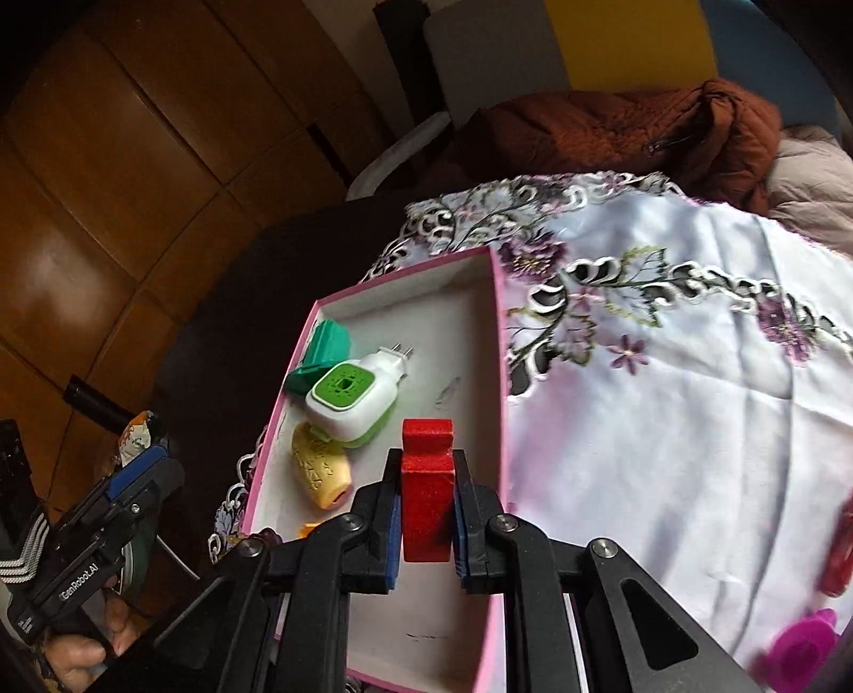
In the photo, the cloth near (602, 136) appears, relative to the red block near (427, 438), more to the right.
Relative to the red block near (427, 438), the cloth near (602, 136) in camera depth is farther.
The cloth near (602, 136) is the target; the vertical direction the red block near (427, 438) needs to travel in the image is up.
